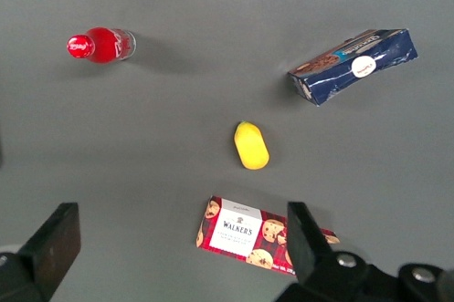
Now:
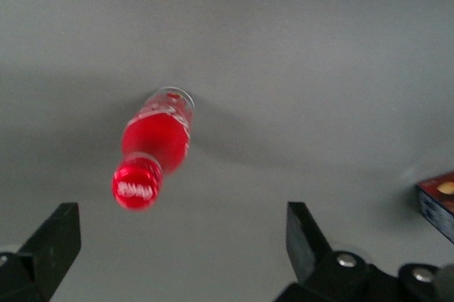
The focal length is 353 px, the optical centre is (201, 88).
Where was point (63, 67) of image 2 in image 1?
[52, 26]
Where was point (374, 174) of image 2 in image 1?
[259, 69]
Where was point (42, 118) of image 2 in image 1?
[43, 60]
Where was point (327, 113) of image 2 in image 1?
[219, 32]
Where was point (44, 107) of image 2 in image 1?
[44, 53]
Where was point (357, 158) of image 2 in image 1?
[245, 59]
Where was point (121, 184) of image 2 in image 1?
[71, 45]
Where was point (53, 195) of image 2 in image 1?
[56, 111]
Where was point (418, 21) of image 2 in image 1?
out of view
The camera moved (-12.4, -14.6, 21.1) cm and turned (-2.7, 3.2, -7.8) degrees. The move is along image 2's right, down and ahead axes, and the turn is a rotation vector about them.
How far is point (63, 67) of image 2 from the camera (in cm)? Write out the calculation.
In image 1: (52, 26)
Lens distortion: small
Corrected for the turn = (52, 26) rotated by (2.7, -3.2, 7.8) degrees = (38, -15)
Shift in y = -15 - 67 = -82 px
Pixels from centre = -15 - 88 = -103 px
Depth = (focal length · move down - pixels from centre · move ahead) / shift = (353 · (-14.6) - (-103) · 21.1) / (-82) = (-5153.8 - (-2173.3)) / (-82) = -2980.5 / (-82) = 36.3 cm
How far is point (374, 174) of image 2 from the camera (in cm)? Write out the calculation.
In image 1: (259, 69)
Lens distortion: small
Corrected for the turn = (259, 69) rotated by (2.7, -3.2, 7.8) degrees = (242, 59)
Shift in x = 242 - 374 = -132 px
Pixels from centre = 242 - 201 = 41 px
Depth = (focal length · move right - pixels from centre · move ahead) / shift = (353 · (-12.4) - 41 · 21.1) / (-132) = (-4377.2 - 865.1) / (-132) = -5242.3 / (-132) = 39.7 cm
